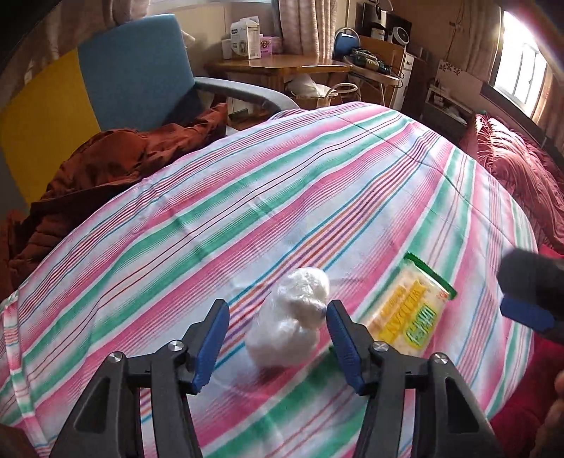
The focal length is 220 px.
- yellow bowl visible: No.
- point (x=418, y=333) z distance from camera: 4.7 inches.
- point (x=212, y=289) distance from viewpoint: 6.4 inches.
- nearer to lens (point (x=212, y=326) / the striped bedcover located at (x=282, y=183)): Point (x=212, y=326).
